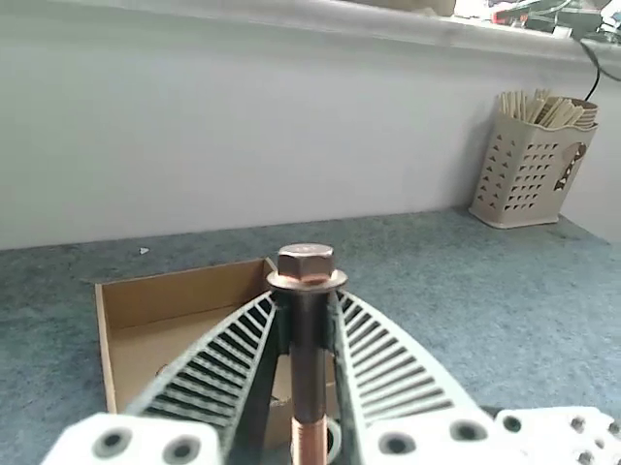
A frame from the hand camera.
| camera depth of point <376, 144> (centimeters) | 61.3 |
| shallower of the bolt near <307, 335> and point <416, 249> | bolt near <307, 335> |
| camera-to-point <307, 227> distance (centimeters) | 60.8 |
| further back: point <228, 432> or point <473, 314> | point <473, 314> |
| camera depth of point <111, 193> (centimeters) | 48.1 |
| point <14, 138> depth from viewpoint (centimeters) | 41.6 |
